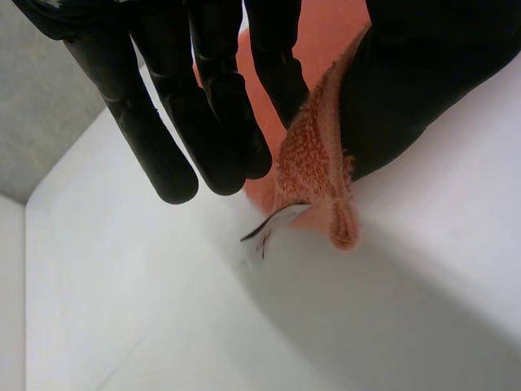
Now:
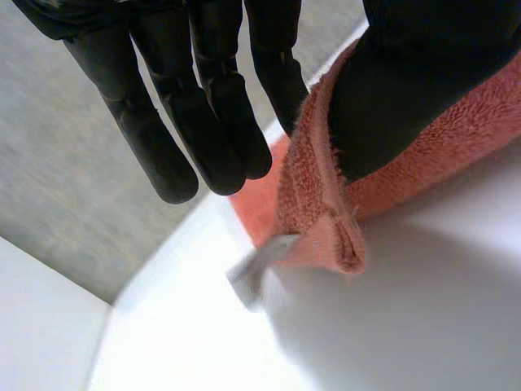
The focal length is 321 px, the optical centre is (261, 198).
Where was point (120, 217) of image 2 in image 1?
[21, 125]
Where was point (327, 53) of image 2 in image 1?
out of view
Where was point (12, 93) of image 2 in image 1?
out of view
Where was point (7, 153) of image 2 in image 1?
out of view
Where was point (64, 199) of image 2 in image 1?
out of view
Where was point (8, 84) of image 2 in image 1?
out of view
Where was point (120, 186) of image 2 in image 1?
[18, 96]
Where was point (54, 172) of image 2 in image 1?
out of view
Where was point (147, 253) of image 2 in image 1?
[54, 159]
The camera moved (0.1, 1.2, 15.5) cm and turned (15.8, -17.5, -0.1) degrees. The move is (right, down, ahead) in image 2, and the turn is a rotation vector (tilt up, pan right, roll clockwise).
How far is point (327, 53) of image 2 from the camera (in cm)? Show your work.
In image 1: out of view, so can't triangulate
Depth ≈ 61.0 cm
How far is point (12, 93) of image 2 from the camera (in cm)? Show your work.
In image 1: out of view, so can't triangulate
Depth ≈ 48.4 cm
